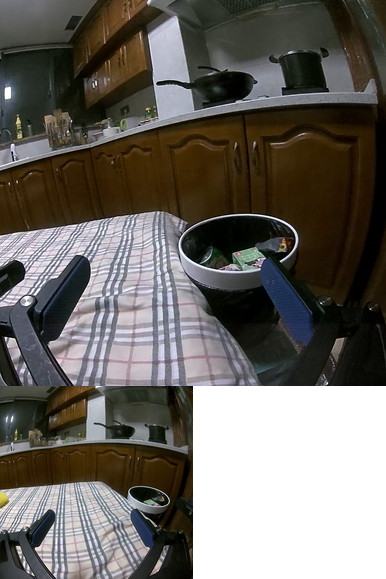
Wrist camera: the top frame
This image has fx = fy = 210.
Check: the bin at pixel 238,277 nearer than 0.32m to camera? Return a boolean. true
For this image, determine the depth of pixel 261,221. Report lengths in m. 0.419m
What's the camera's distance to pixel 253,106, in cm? 64.2cm
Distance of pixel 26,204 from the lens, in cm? 114.9cm
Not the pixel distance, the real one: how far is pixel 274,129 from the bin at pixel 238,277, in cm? 58.3cm
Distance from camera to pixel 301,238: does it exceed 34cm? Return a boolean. true
